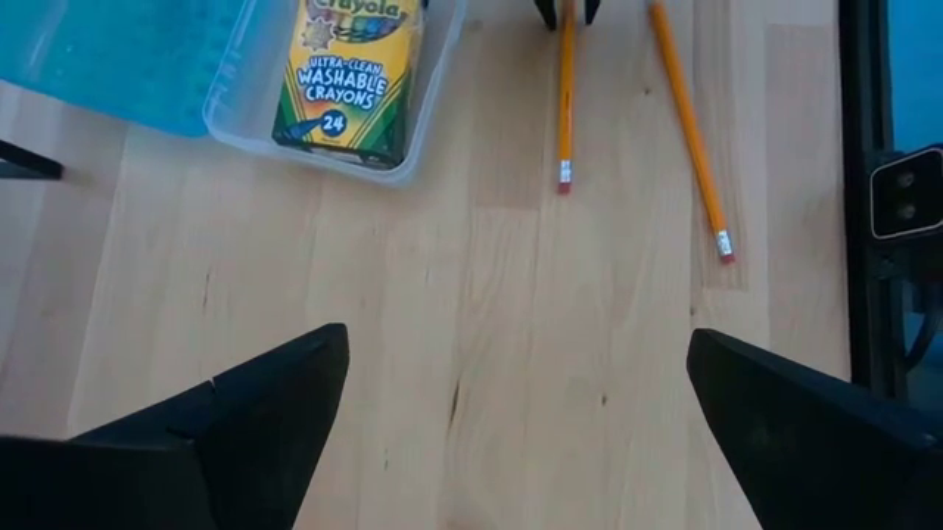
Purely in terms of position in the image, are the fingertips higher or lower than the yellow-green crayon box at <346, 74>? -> In the image, the fingertips appear lower than the yellow-green crayon box at <346, 74>.
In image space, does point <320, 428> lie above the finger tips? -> No.
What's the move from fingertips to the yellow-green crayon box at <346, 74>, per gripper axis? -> 8.5 cm to the left, 6.8 cm up and 20.0 cm forward to reach the yellow-green crayon box at <346, 74>.
